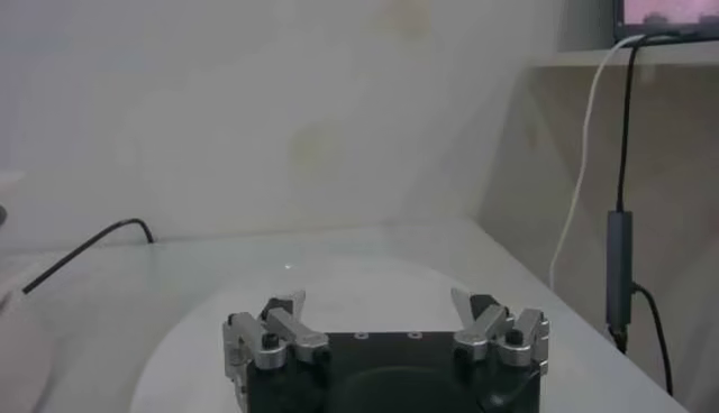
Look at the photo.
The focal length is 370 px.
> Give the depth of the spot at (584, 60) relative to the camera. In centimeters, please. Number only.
47.8
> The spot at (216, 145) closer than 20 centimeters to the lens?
nope
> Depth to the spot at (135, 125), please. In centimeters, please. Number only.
52.8
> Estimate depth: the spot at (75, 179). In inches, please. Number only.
21.2
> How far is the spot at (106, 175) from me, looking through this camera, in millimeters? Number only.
544
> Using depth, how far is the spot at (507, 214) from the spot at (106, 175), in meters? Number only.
0.657
